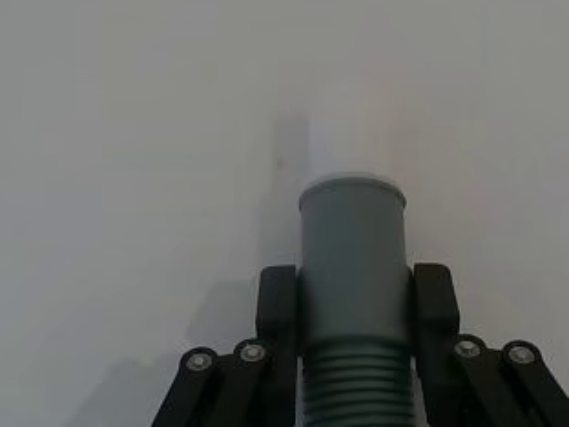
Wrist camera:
How do the spot at (422, 134) and the spot at (248, 367) compare, which is closer to the camera?
a. the spot at (422, 134) b. the spot at (248, 367)

b

Which is closer to the camera if you compare the spot at (385, 369) and the spot at (247, 291)?
a. the spot at (247, 291) b. the spot at (385, 369)

b

Judging from the image, how far is the spot at (248, 367) from the spot at (385, 369)? No need to be exact.

1 inch

